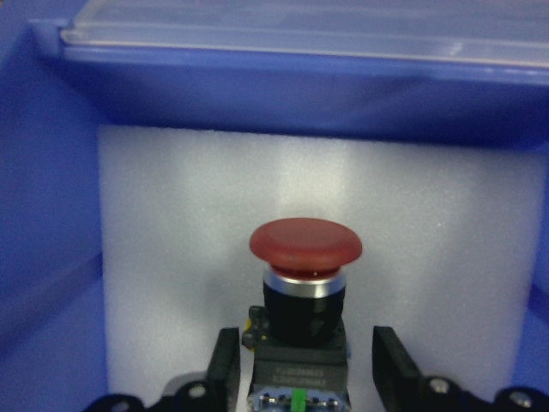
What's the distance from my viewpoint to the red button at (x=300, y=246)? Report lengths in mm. 130 mm
